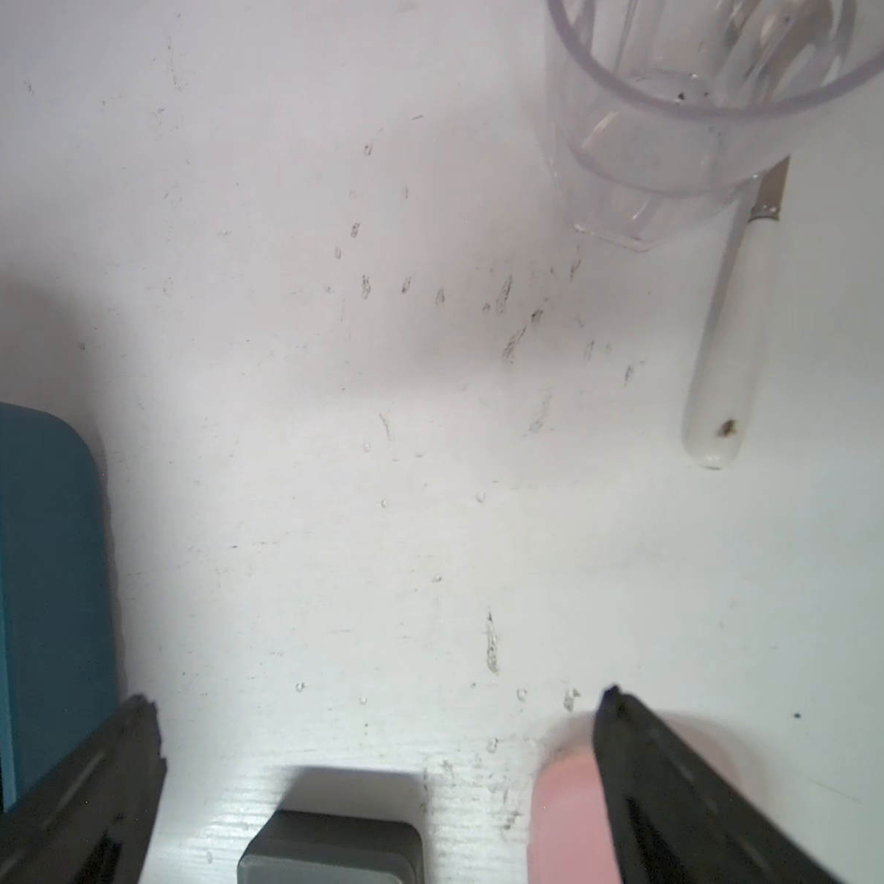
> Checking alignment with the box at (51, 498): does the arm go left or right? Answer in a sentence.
With respect to the fingers, the box at (51, 498) is located on the left.
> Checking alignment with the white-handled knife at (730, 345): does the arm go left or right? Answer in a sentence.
With respect to the fingers, the white-handled knife at (730, 345) is located on the right.
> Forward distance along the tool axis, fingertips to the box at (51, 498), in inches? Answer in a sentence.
Along the gripper's pointing direction, the box at (51, 498) lies ahead of the fingertips by 4.3 in.
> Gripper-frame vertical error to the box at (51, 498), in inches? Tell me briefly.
Shift 1.0 in down.
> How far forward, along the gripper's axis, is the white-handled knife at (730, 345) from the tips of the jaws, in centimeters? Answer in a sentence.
In the pointing direction, the distance still to close between the jaws and the white-handled knife at (730, 345) is 11.2 cm.
